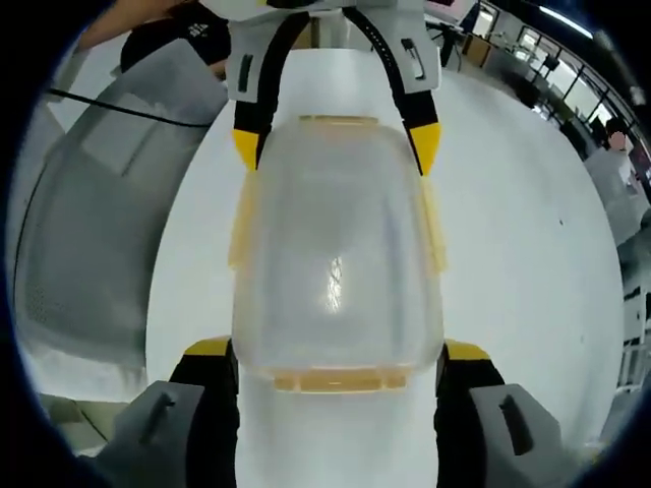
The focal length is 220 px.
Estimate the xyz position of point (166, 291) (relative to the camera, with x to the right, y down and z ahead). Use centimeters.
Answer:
(-16.5, 4.3, 16.4)

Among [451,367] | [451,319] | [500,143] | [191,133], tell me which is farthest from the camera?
[500,143]

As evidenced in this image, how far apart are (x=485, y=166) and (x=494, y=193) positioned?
5.0 cm

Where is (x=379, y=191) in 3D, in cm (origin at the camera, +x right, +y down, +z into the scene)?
(4.7, -5.5, 20.4)

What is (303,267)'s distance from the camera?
0.183 m

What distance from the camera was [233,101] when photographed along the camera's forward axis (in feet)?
0.906

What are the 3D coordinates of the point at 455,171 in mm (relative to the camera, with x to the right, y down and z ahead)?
(154, -96, 226)

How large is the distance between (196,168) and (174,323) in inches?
7.28

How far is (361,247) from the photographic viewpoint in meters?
0.191

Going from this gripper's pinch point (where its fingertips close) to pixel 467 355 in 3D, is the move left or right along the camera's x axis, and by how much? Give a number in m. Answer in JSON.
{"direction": "right", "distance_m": 0.062}

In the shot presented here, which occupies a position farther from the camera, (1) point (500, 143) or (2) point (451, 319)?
(1) point (500, 143)

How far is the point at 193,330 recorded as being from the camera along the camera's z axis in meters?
0.153

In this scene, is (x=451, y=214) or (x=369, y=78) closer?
(x=451, y=214)

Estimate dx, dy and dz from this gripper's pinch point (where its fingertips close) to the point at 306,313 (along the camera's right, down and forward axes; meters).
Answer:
(-0.033, -0.001, 0.042)

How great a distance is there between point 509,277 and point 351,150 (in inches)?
8.87

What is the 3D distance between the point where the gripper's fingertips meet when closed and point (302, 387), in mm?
55

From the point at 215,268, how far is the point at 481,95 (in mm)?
668

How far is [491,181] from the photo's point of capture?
8.94 inches

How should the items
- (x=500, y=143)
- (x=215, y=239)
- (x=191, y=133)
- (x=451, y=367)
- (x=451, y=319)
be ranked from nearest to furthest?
(x=451, y=367)
(x=451, y=319)
(x=215, y=239)
(x=191, y=133)
(x=500, y=143)

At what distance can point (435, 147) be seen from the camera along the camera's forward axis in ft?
0.387

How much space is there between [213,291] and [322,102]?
288mm

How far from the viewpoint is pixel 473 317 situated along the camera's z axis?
16.5cm

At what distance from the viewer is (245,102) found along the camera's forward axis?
0.105m

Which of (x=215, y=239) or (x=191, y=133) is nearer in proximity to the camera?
(x=215, y=239)

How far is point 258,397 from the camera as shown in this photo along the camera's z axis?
13.8 centimetres

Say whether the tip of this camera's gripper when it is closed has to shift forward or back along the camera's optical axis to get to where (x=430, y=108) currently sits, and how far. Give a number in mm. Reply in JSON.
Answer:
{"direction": "back", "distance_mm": 30}

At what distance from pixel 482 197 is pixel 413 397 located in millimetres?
234
